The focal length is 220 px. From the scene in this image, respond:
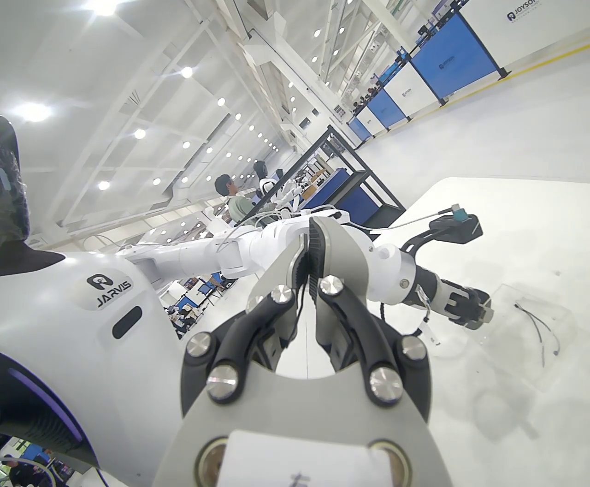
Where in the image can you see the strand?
[302, 300]

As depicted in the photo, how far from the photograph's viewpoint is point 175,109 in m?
3.99

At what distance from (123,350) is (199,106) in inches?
205.88

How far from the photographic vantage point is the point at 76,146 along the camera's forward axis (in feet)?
9.32

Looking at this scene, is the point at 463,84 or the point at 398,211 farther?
the point at 463,84

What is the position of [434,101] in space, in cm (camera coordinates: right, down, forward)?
(237.9, -228.8, 370.6)

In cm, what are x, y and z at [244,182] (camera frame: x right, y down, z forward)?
(-154.1, -146.6, 631.9)

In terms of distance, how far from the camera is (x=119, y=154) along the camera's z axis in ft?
12.13

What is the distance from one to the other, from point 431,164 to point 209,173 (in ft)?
18.35

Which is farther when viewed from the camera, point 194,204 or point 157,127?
point 194,204

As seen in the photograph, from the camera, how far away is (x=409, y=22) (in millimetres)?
4074

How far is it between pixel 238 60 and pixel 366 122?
3.30 m

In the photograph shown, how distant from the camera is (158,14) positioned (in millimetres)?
2351

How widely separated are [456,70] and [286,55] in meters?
2.95

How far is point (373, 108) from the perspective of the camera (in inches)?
198.69

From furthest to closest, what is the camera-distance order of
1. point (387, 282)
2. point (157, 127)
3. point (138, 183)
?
point (138, 183) → point (157, 127) → point (387, 282)

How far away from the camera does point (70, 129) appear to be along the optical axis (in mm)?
2604

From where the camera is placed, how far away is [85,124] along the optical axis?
2713 mm
